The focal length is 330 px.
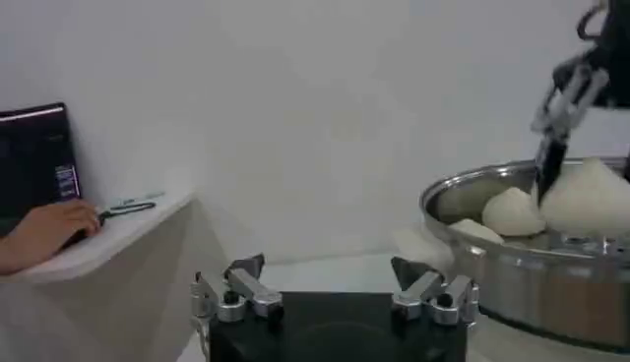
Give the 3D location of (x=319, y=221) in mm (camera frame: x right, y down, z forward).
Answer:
(15, 96, 771)

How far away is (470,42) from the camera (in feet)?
2.074

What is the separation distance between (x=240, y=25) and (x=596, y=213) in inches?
26.33

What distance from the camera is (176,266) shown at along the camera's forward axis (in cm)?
85.7

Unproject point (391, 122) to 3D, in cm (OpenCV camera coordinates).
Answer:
(16.7, -12.5, 69.1)

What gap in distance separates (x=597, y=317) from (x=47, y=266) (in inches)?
24.76

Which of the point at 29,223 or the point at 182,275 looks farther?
the point at 182,275

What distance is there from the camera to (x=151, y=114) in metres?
0.757

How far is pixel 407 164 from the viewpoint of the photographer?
709mm

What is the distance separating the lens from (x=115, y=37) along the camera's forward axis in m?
0.721

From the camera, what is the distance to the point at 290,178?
752 millimetres

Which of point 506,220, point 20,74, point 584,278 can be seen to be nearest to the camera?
point 584,278

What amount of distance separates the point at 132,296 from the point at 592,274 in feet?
3.314

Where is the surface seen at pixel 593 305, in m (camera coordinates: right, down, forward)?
(0.191, 0.085, 0.221)

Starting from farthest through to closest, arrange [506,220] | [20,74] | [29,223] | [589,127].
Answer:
[20,74], [589,127], [29,223], [506,220]

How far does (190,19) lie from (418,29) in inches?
18.74

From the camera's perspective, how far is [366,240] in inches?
30.22

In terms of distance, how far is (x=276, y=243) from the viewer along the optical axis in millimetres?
802

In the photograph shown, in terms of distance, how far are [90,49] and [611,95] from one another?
91.6 cm

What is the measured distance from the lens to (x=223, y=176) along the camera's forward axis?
77.3 centimetres

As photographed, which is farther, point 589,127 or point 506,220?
point 589,127

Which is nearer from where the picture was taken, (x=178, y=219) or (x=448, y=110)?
(x=448, y=110)

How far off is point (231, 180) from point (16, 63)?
582 mm
